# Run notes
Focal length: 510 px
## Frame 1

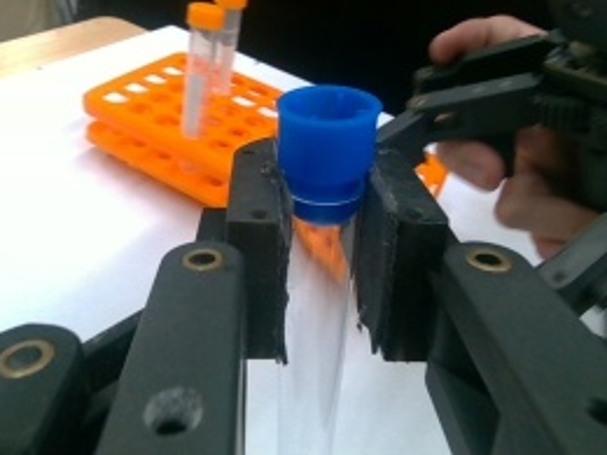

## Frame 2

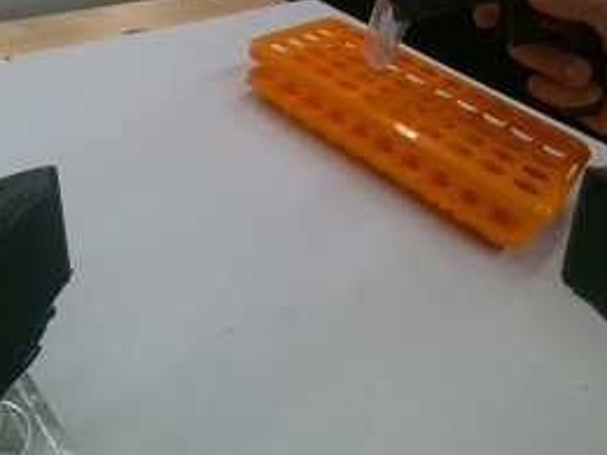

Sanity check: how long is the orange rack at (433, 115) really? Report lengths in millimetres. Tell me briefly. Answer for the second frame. Roughly 239 millimeters at its longest.
